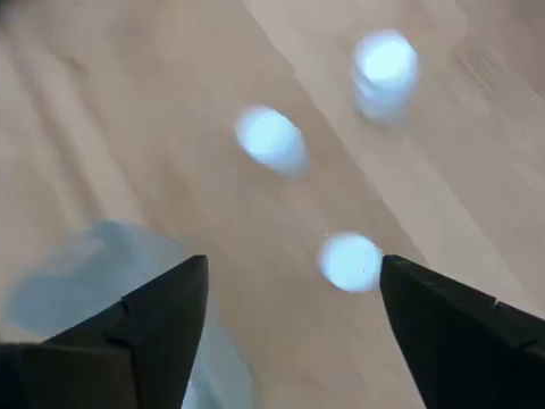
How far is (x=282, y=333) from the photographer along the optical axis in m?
0.323

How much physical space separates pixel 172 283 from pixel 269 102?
11.26 inches

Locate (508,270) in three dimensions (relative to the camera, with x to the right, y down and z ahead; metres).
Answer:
(0.180, 0.051, 0.287)

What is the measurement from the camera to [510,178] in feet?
0.960

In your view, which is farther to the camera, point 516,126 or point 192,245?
point 192,245

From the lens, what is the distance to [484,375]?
0.065 m

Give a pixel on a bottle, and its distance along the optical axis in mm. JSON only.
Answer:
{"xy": [351, 261], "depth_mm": 248}

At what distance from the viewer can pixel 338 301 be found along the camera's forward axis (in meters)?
0.314

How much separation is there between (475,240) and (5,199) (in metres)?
0.485

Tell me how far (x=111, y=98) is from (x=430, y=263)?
352mm

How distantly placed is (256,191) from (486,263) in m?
0.197

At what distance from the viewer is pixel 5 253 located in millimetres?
402

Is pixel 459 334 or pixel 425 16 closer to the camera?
pixel 459 334

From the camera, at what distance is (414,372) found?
8.9 centimetres

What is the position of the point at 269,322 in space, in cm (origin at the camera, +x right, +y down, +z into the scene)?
(-0.3, 10.5, 32.7)

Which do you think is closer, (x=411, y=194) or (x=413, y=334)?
(x=413, y=334)

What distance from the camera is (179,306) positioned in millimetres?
79

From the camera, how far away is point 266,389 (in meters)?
0.322
